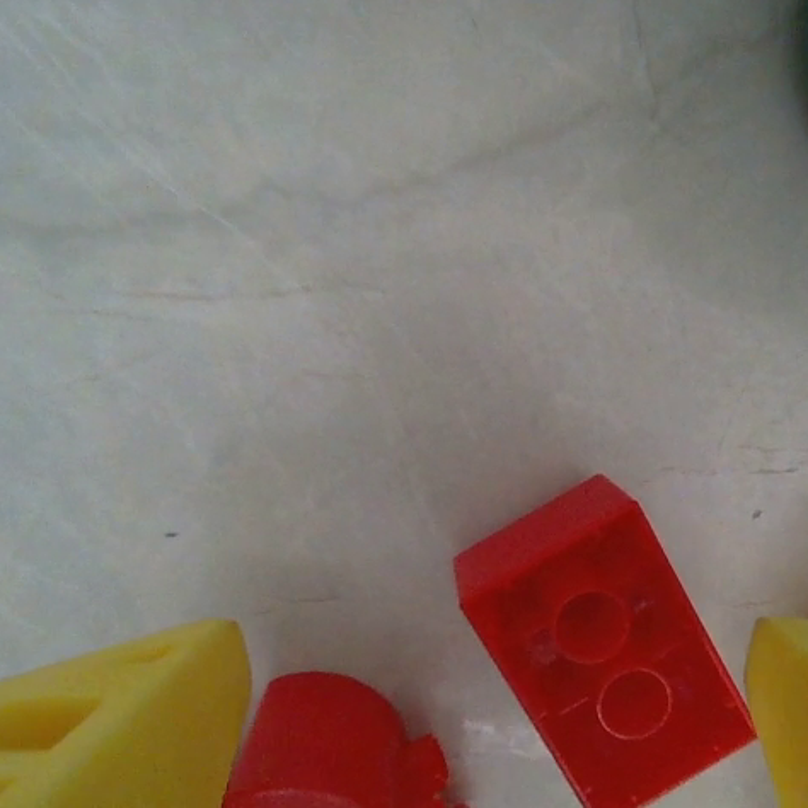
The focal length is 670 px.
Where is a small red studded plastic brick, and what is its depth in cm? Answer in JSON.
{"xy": [575, 602], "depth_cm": 10.8}
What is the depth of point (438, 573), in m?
0.125
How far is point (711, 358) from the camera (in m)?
0.126
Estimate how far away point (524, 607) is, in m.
0.107
